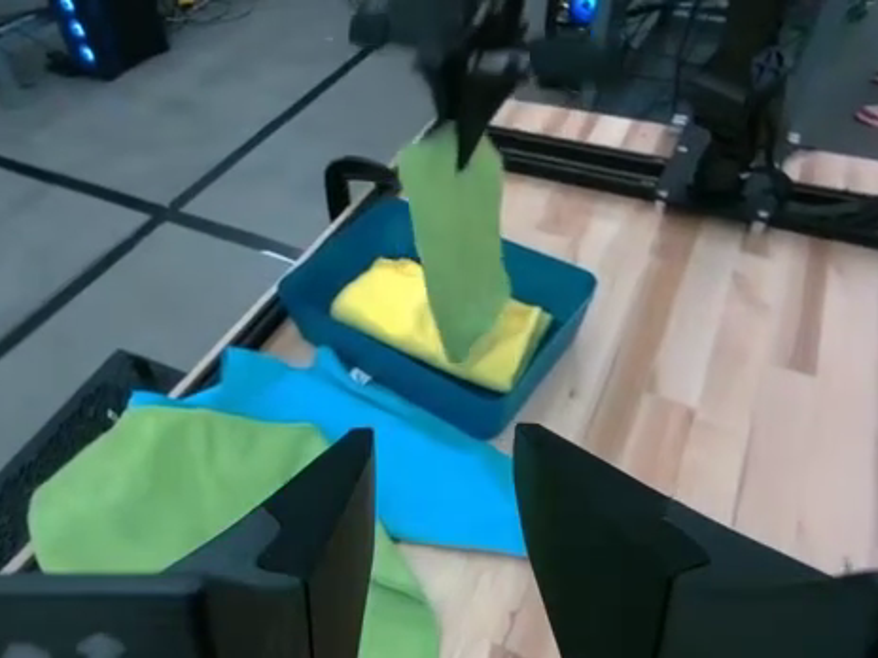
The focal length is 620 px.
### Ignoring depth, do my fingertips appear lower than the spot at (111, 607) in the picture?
Nope

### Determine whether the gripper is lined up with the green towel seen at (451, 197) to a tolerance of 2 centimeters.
Nope

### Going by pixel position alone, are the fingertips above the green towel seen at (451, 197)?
Nope

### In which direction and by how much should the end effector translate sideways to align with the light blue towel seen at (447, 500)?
Right 3.9 centimeters

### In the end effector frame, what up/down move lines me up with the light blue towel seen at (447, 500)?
Down 22.4 centimeters

